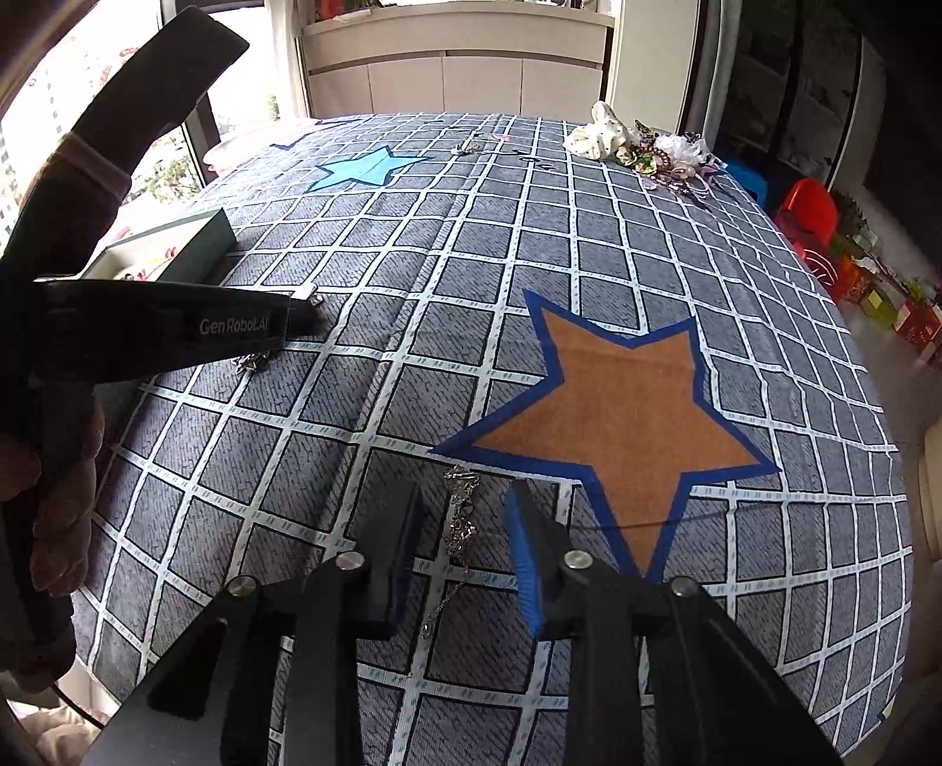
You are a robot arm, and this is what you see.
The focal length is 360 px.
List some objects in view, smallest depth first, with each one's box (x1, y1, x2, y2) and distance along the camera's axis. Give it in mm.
- silver chain necklace: [421, 466, 479, 639]; 132 mm
- brown star cutout: [436, 296, 778, 573]; 147 mm
- green box: [80, 209, 236, 283]; 197 mm
- light blue star cutout: [306, 147, 427, 193]; 302 mm
- white fabric flower: [655, 134, 710, 168]; 303 mm
- white fabric flower: [563, 101, 639, 160]; 304 mm

